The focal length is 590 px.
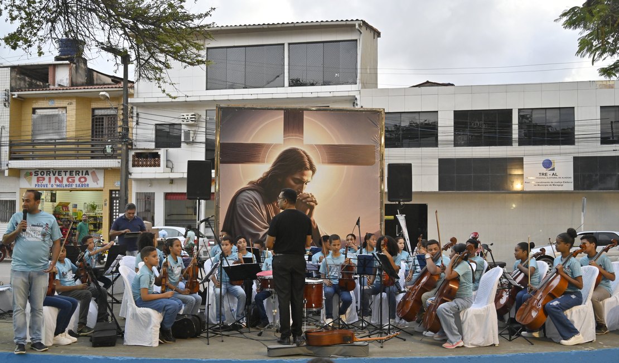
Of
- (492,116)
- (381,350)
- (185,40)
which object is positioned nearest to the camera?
(381,350)

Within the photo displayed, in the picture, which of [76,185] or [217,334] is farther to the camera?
[76,185]

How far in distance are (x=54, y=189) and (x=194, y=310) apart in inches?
793

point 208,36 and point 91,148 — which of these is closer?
point 208,36

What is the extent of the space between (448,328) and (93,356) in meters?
4.25

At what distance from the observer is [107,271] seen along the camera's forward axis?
9.27 meters

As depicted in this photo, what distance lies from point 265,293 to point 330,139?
594cm

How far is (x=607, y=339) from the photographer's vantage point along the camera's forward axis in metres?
8.07

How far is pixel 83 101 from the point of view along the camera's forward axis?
25938 millimetres

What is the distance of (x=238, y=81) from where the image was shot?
81.1ft

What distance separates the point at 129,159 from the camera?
82.2 ft

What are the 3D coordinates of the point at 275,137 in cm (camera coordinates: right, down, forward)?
(-80, -105, 1406)

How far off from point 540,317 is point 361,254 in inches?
100

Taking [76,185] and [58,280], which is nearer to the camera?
[58,280]

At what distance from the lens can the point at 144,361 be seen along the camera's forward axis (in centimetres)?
660

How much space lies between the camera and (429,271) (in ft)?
26.2

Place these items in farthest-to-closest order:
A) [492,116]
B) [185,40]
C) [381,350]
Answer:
[492,116] → [185,40] → [381,350]

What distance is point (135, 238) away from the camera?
1047 cm

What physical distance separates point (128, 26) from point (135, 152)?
16.3 meters

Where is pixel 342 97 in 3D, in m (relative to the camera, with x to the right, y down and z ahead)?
(1.30, -3.35, 23.66)

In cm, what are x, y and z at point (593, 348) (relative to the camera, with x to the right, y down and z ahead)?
(356, 209, 743)

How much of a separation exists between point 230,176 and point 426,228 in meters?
12.1

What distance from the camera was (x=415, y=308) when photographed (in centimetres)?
812
